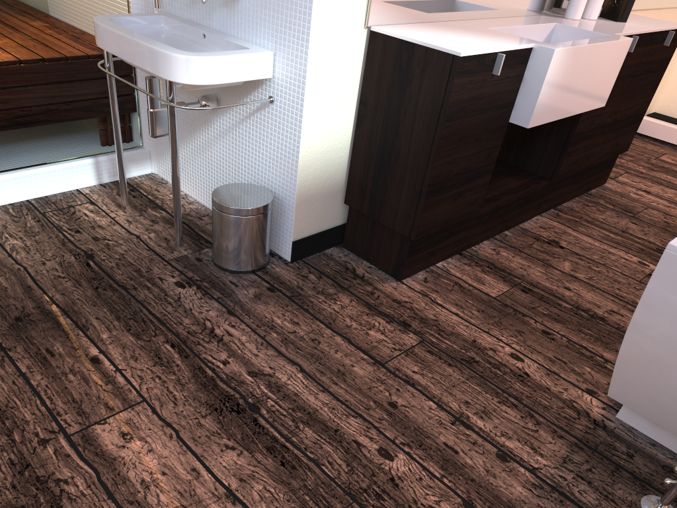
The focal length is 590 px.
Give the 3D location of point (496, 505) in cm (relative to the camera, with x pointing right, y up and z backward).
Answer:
(40, -57, -146)

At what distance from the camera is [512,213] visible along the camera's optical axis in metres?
2.65

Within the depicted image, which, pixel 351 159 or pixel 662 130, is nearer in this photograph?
pixel 351 159

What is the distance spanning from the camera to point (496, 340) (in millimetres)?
2007

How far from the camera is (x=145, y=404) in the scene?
1.60 meters

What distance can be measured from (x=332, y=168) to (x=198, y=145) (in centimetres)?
65

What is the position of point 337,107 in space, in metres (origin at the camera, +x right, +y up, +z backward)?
(0.00, 0.58, -2.01)

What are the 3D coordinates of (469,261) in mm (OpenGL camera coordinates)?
(543, 66, -2435)

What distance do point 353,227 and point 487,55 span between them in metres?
0.82

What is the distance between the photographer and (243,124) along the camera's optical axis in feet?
7.13

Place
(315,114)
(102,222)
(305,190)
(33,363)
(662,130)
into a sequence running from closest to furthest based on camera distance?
(33,363) < (315,114) < (305,190) < (102,222) < (662,130)

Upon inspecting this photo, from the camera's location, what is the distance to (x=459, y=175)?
6.82 ft

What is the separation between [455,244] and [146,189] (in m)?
1.41

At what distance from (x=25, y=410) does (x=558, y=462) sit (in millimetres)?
1430

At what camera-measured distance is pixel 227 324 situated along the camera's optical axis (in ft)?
6.30

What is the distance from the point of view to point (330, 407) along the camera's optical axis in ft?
5.47

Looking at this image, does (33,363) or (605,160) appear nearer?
(33,363)

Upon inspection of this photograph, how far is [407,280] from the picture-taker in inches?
89.1

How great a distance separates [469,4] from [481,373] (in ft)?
4.52

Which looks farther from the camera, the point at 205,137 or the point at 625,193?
the point at 625,193

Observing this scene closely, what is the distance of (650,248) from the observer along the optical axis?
8.93ft

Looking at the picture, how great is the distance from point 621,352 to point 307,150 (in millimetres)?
1165

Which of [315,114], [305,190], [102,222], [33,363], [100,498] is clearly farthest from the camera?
[102,222]
